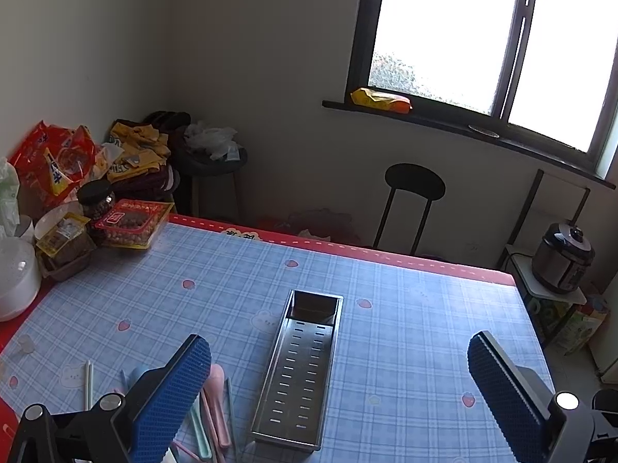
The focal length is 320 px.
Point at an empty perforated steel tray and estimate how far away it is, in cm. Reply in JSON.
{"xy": [300, 379], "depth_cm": 45.9}
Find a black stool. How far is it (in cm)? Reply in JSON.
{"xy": [415, 182], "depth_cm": 121.6}
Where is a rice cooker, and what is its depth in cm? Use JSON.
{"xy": [564, 257], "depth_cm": 111.0}
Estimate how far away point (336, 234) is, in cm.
146.5
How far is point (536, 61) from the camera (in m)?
1.116
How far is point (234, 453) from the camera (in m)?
0.342
